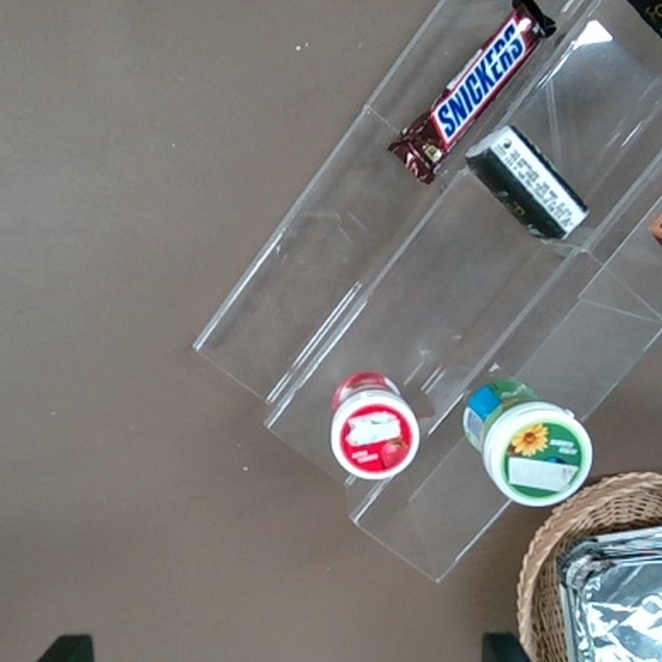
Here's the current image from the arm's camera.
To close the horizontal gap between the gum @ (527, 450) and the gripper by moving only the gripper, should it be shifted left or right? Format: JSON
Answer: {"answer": "right"}
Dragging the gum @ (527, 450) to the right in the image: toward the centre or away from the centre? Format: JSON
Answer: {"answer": "away from the centre"}
